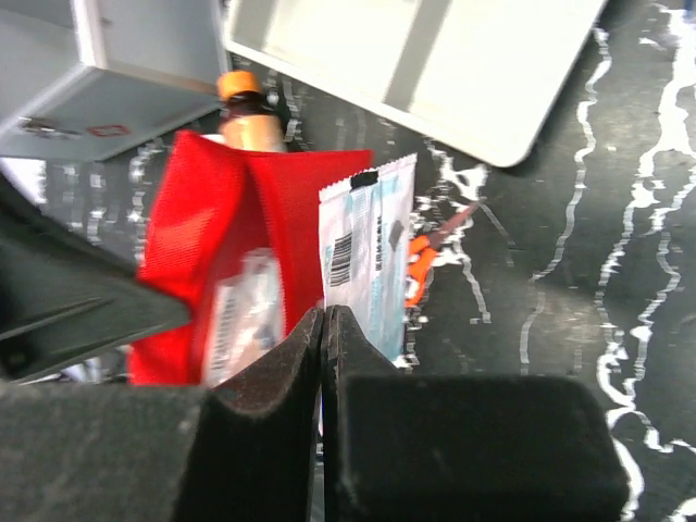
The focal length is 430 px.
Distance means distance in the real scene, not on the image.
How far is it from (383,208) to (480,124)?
0.461 feet

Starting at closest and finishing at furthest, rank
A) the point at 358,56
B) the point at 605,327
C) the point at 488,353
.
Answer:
the point at 605,327, the point at 488,353, the point at 358,56

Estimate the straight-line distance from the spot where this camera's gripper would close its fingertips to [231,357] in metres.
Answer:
0.095

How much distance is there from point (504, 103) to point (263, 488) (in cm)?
23.9

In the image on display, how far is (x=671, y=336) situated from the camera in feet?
0.696

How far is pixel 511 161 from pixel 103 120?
1.078 feet

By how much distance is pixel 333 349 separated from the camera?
10.0cm

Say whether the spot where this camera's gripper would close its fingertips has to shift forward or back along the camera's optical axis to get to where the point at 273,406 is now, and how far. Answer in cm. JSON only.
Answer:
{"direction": "back", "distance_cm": 8.6}

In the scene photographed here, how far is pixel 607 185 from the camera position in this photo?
0.719ft

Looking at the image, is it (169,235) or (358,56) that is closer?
(169,235)

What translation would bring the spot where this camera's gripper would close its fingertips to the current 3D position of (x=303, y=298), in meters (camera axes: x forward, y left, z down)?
(0.050, 0.013, -0.001)

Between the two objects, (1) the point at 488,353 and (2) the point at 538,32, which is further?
(1) the point at 488,353

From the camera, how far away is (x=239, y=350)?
22.2 cm

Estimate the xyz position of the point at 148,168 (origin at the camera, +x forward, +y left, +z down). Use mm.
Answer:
(444, 209, -101)

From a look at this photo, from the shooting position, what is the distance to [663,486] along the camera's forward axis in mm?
223

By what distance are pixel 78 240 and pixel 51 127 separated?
219mm

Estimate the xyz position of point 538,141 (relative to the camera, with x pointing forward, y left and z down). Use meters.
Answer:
(0.235, -0.105, -0.068)

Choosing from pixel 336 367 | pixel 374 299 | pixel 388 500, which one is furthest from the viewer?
pixel 374 299

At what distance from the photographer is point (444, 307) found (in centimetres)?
27.9

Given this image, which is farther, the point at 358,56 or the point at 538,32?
the point at 358,56

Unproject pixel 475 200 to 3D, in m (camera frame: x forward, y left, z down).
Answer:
(0.258, -0.077, -0.039)

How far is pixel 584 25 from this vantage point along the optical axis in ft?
0.613

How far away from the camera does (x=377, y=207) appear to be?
140 mm

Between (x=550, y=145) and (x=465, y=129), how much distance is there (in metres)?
0.048

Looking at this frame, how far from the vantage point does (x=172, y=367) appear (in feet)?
0.705

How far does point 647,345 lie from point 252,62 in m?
0.334

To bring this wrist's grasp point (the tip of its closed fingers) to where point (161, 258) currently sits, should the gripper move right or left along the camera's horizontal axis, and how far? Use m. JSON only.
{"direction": "left", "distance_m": 0.075}
